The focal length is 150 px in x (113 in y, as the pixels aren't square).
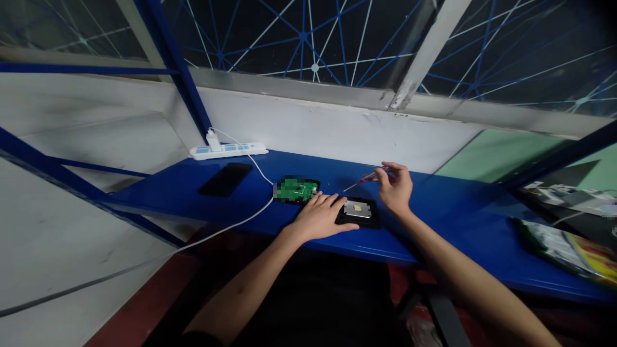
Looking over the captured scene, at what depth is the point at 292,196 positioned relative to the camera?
15.23 inches

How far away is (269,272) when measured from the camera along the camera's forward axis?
255 mm

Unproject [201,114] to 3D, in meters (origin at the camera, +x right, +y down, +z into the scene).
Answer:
(-0.397, -0.264, 0.525)

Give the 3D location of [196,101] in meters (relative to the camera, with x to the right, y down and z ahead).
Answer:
(-0.392, -0.303, 0.497)

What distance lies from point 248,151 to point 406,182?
19.92 inches

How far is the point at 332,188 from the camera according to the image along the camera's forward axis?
43.2 centimetres

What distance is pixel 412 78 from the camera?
1.402 ft

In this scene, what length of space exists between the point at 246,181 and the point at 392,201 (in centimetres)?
37.2

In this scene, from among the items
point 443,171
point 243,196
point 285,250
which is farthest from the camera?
point 443,171

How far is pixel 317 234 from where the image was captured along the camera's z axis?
0.282 metres

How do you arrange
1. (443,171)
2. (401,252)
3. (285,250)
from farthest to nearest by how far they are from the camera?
(443,171), (401,252), (285,250)

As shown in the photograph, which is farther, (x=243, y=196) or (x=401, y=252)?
(x=243, y=196)

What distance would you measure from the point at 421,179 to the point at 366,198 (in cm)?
35.7

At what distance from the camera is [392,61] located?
1.385ft

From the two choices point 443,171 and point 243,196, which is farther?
point 443,171

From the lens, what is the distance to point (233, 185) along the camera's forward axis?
1.326ft

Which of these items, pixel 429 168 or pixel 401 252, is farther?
pixel 429 168

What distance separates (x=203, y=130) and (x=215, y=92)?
0.605 ft

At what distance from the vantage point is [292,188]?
0.415 meters

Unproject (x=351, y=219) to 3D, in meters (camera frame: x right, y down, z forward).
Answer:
(0.083, 0.143, 0.344)

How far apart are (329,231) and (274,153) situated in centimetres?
47.1

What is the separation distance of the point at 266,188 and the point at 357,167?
1.106ft

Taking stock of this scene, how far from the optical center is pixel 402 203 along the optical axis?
0.301m
